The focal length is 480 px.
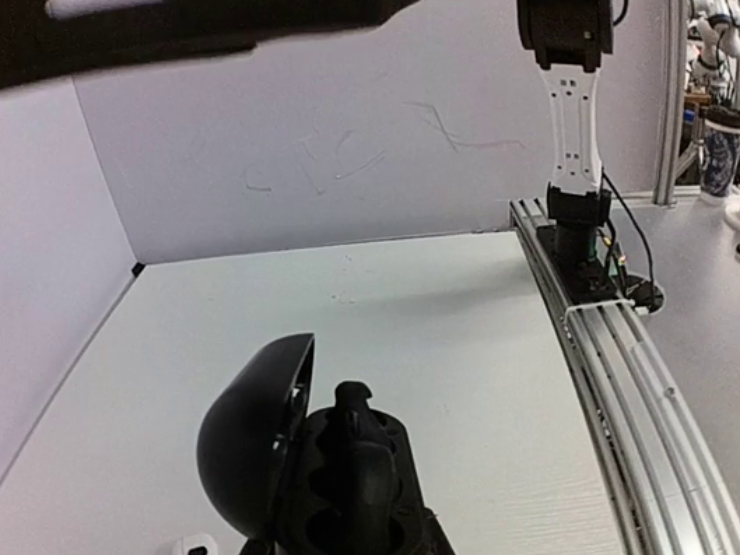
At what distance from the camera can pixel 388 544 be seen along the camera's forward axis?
63mm

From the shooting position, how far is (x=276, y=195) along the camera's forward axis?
2.732ft

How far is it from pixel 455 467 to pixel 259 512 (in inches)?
16.22

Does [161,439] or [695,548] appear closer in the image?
[695,548]

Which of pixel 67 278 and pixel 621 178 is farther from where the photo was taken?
pixel 621 178

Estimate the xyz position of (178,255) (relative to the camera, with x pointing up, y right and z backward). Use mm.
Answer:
(47, -385, -908)

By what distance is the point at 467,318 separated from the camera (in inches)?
24.46

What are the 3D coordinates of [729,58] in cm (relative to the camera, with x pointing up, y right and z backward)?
(115.4, 190.0, -183.6)

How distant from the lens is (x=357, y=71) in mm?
711

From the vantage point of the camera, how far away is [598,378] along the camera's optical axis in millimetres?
486

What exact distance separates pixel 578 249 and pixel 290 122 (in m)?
0.496

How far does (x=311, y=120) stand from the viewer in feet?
2.489

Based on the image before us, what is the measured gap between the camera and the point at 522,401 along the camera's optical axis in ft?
1.602

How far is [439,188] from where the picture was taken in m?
0.817

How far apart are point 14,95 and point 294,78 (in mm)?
456

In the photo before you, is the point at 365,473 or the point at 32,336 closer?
the point at 365,473

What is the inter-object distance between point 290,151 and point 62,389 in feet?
1.757
